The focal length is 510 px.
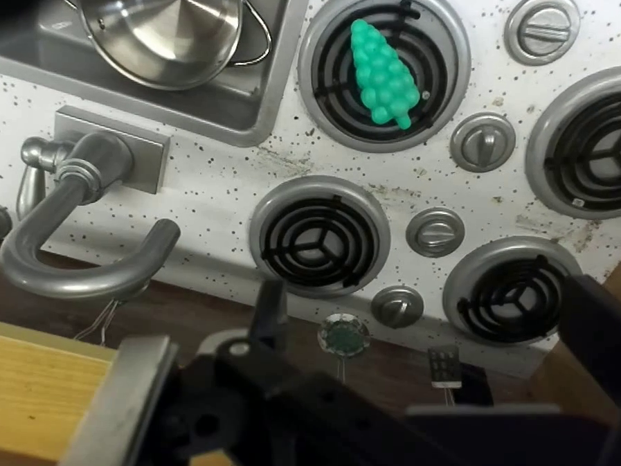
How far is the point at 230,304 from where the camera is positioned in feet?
1.735

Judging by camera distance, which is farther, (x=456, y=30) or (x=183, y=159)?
(x=183, y=159)

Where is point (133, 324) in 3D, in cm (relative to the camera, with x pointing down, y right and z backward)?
(8.6, -16.6, -48.8)

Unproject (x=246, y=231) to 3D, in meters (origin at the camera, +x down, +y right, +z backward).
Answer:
(-0.001, -0.061, -0.491)

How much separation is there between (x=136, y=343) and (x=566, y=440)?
0.291ft

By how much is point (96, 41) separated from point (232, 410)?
0.393 metres

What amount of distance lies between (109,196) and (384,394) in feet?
1.075

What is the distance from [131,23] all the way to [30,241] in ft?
0.658

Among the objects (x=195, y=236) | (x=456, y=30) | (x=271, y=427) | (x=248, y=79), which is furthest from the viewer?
(x=195, y=236)

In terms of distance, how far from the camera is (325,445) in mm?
82

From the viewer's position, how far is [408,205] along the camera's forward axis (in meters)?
0.461

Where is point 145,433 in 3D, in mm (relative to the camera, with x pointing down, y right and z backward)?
(35, -28, -89)

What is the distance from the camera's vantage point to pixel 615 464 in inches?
2.74

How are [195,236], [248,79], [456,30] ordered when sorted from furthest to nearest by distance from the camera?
[195,236] → [248,79] → [456,30]

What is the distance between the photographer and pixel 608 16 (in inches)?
14.30

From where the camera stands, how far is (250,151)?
1.473 ft

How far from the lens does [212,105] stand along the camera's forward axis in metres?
0.443

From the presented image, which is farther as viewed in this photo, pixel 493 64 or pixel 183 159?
pixel 183 159

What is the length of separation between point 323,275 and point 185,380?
0.388 meters

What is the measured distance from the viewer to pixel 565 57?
0.381 meters

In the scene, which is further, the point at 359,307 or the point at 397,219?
the point at 359,307

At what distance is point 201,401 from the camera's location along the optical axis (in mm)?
112

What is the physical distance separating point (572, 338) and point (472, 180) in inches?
12.17
